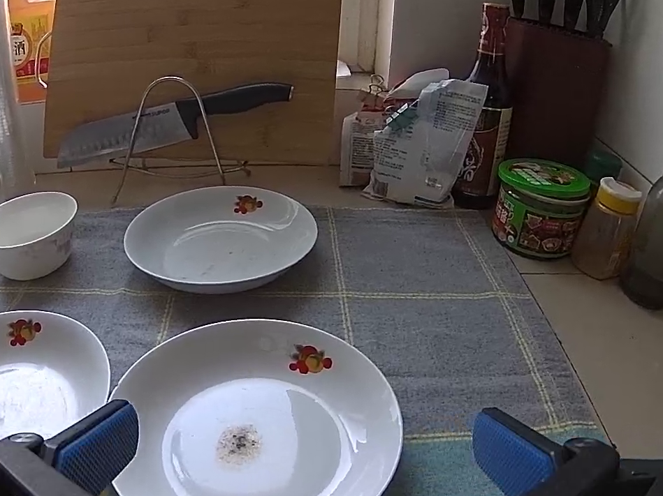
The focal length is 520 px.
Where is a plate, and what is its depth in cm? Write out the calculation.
Pixel: (206, 239)
Opposite edges: (124, 239), (315, 239)
Size in the image = 315 - 124 = 191 px
Actual size: about 17.8 cm
Depth = focal length * actual size / size in the image = 520 * 17.8 / 191 = 48.5 cm
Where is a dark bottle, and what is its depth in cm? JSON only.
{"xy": [474, 188], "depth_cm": 58.0}
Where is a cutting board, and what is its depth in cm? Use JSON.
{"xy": [214, 19], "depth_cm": 52.4}
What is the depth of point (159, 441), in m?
0.31
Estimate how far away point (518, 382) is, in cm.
36.8
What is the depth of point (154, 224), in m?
0.50
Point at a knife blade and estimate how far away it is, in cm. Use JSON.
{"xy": [171, 123], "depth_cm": 54.7}
